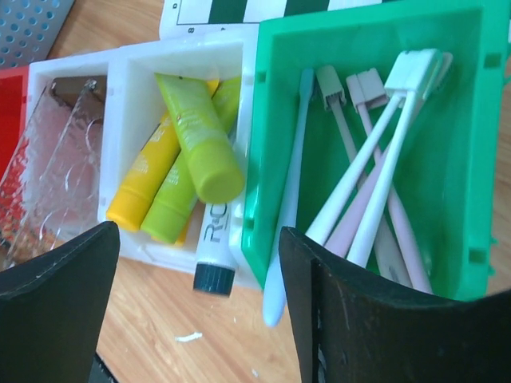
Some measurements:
[INFO] the yellow toothpaste tube at x=145, y=175 separation from fingertips: 0.125 metres.
[INFO] forward end effector travel left to the white organizer at x=215, y=55: 0.147 metres.
